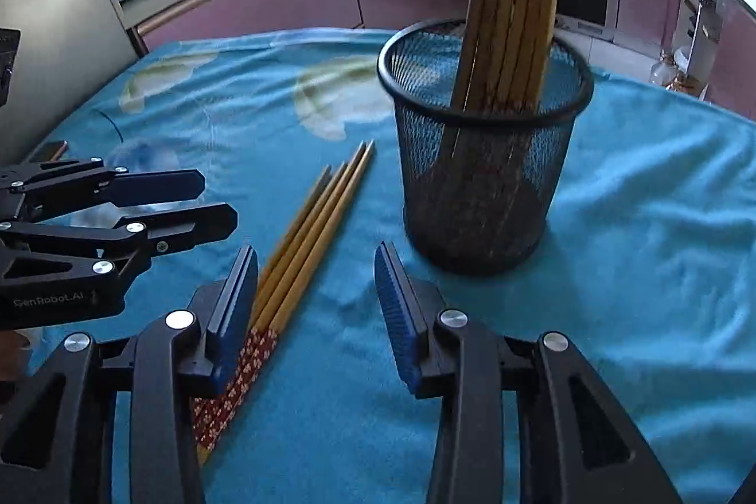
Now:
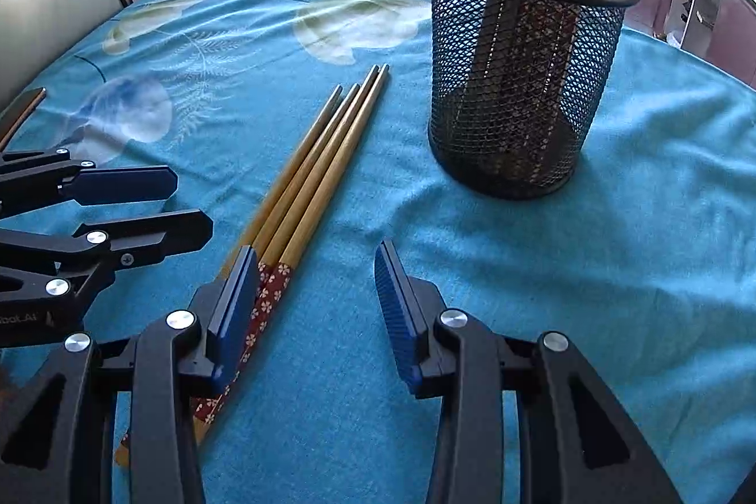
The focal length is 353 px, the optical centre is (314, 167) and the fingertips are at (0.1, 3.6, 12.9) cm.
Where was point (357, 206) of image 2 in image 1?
[336, 280]
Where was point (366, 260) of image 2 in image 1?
[341, 327]
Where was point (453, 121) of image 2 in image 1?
[421, 208]
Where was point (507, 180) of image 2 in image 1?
[468, 260]
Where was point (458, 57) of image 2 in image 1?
[422, 165]
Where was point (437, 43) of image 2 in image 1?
[403, 154]
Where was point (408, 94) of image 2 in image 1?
[390, 171]
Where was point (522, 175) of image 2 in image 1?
[481, 256]
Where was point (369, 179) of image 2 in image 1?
[348, 255]
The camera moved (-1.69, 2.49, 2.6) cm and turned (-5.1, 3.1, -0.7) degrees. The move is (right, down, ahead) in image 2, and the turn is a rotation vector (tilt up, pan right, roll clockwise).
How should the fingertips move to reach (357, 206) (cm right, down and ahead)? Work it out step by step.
Same point in image 1: (336, 280)
Lens distortion: small
Corrected for the turn = (336, 280) rotated by (5.1, -3.1, 0.7) degrees = (315, 246)
Disparity in x = 315 - 357 = -42 px
Pixels from centre = 315 - 314 = 1 px
Depth = (focal length * move right - pixels from centre * move ahead) / disparity = (353 * (-1.69) - 1 * 2.6) / (-42) = (-596.57 - 2.6) / (-42) = -599.17 / (-42) = 14.3 cm
Right of the camera = (x - centre x) * depth / focal length = (357 - 314) * 14.3 / 353 = 1.7 cm
Down from the camera = (y - centre y) * depth / focal length = (206 - 167) * 14.3 / 353 = 1.6 cm
Offset = (right, down, depth) - fingertips = (1.7, 1.6, 14.3) - (0.1, 3.6, 12.9) = (1.6, -2.0, 1.4) cm
Would closing now pinch that exact spot? no
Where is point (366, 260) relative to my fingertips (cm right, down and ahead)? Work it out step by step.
Same point in image 1: (341, 327)
Lens distortion: small
Corrected for the turn = (341, 327) rotated by (5.1, -3.1, 0.7) degrees = (320, 290)
Disparity in x = 320 - 366 = -46 px
Pixels from centre = 320 - 314 = 6 px
Depth = (focal length * move right - pixels from centre * move ahead) / disparity = (353 * (-1.69) - 6 * 2.6) / (-46) = (-596.57 - 15.6) / (-46) = -612.17 / (-46) = 13.3 cm
Right of the camera = (x - centre x) * depth / focal length = (366 - 314) * 13.3 / 353 = 2.0 cm
Down from the camera = (y - centre y) * depth / focal length = (260 - 167) * 13.3 / 353 = 3.5 cm
Offset = (right, down, depth) - fingertips = (2.0, 3.5, 13.3) - (0.1, 3.6, 12.9) = (1.9, -0.1, 0.4) cm
Would closing now pinch that exact spot? yes
